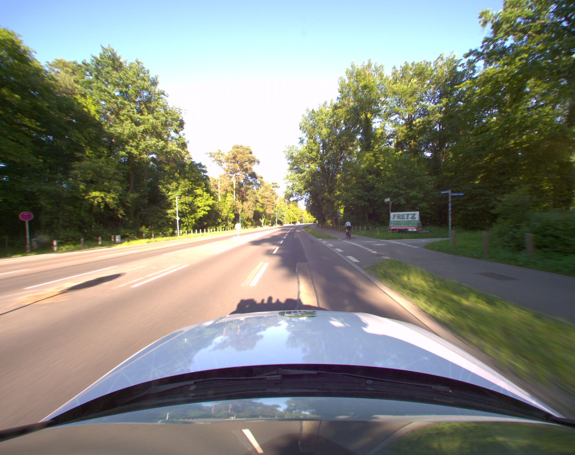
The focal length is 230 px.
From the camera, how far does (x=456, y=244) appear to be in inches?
432

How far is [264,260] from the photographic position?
967 cm

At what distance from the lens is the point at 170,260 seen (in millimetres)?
10427

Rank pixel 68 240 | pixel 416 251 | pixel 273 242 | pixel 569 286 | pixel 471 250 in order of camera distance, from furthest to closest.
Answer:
pixel 68 240 → pixel 273 242 → pixel 416 251 → pixel 471 250 → pixel 569 286

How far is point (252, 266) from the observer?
857 cm

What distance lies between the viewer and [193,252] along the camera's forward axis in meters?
12.9

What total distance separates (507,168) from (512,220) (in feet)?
44.4

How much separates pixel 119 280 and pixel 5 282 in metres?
3.26

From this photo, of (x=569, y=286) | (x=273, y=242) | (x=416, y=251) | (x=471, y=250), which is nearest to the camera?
(x=569, y=286)

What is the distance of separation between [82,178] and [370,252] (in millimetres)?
23993

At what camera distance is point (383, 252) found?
36.8 feet

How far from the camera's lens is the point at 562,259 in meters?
6.23

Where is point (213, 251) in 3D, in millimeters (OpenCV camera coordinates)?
(-4085, 1321, 13047)

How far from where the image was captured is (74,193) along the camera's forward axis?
2008 centimetres

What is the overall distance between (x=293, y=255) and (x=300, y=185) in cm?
3289

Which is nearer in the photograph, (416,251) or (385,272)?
(385,272)

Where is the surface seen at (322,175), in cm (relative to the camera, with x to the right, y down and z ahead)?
(619, -901, 4081)

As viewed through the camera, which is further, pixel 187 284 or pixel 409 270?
pixel 409 270

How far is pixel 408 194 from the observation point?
22592 millimetres

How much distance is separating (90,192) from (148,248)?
10282mm

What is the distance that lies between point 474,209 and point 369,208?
36.1 feet

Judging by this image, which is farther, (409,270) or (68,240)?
(68,240)

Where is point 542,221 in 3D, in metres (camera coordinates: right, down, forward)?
(8.37, -0.19, 7.39)
